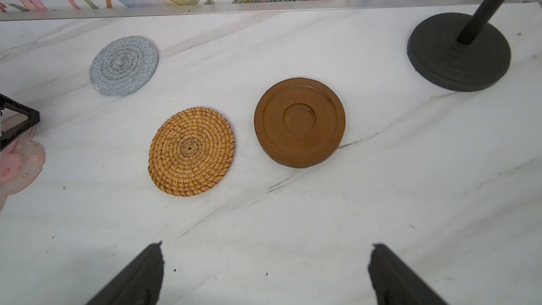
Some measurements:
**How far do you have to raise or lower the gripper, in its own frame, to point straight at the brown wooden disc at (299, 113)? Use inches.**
down 1.5 in

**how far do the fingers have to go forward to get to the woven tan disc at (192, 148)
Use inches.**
around 7.5 in

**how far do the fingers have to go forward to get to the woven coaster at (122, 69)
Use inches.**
around 11.9 in

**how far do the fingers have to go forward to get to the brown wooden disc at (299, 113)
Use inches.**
around 8.4 in

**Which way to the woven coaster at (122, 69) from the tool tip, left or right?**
left

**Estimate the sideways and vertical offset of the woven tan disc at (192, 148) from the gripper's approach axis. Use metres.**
left 0.092 m, down 0.071 m

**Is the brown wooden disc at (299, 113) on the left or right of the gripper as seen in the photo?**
right

